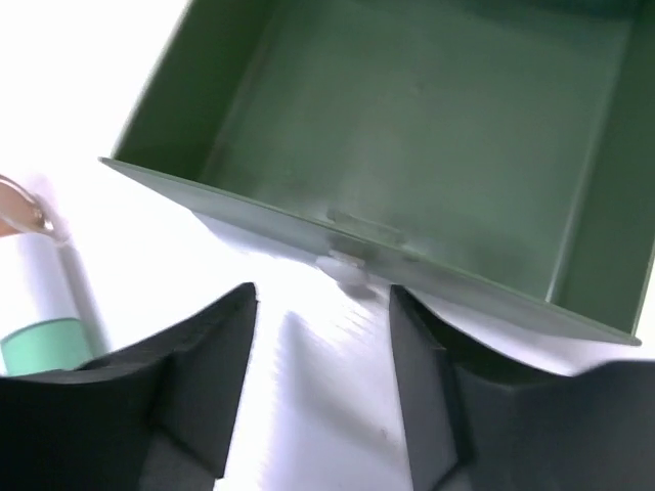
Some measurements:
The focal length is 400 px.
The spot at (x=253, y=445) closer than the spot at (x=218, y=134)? Yes.
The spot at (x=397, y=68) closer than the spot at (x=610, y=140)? No.
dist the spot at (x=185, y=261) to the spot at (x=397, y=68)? Around 14.8 centimeters.
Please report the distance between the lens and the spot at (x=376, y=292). Around 18.5 centimeters.
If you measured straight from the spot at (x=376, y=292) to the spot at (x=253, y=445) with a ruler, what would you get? Around 8.6 centimeters.
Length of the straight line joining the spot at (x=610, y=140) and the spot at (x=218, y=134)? Around 18.8 centimeters.
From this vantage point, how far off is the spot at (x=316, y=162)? Around 20.3 centimeters.
